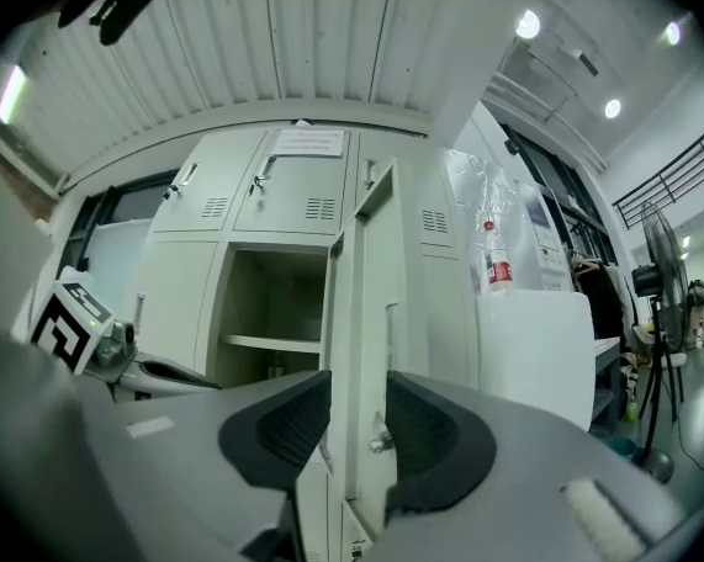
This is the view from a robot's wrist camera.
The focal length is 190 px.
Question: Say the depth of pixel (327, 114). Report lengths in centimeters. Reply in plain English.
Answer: From the lens, pixel (327, 114) is about 112.6 cm away.

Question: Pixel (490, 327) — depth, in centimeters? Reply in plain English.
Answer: In this image, the depth of pixel (490, 327) is roughly 35.7 cm.

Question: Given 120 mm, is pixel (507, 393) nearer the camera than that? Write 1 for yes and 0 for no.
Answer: 0

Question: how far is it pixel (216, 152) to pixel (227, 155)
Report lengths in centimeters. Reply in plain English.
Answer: As the crow flies, pixel (216, 152) to pixel (227, 155) is 6.7 cm.

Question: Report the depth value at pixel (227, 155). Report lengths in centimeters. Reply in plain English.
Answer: Relative to the camera, pixel (227, 155) sits at a depth of 47.3 cm.

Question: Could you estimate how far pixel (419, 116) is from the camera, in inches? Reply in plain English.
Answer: Pixel (419, 116) appears at a camera distance of 45.8 in.

